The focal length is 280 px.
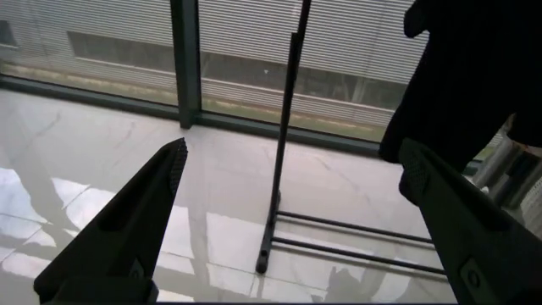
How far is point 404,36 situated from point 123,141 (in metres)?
1.557

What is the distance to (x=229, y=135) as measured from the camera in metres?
1.668

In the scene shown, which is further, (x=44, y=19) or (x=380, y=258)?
(x=44, y=19)

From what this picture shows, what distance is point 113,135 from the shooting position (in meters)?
1.524

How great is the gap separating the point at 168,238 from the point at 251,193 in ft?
1.347

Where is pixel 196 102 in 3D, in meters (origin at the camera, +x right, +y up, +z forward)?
(-0.445, 0.312, 1.689)

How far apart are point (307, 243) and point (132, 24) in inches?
59.72

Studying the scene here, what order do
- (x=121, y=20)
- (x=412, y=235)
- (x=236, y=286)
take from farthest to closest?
(x=121, y=20) → (x=412, y=235) → (x=236, y=286)

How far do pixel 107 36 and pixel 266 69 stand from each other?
975 millimetres

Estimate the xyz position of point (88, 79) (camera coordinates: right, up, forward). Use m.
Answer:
(-1.189, 0.494, 1.812)

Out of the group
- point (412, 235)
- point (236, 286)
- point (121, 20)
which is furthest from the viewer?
point (121, 20)

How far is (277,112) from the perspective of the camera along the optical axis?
1.712 meters

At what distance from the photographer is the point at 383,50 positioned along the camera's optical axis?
1.432 metres

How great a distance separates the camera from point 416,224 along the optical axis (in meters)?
1.213

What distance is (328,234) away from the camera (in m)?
1.129

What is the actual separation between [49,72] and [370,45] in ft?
6.664

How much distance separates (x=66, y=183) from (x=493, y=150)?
6.752ft

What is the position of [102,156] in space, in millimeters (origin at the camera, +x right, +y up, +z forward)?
(-826, -11, 1370)

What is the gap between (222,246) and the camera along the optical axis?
3.388 ft

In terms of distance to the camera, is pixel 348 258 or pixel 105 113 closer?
pixel 348 258

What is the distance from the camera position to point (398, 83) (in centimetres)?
151.0

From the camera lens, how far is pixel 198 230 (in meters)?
1.078

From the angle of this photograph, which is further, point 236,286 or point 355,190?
point 355,190
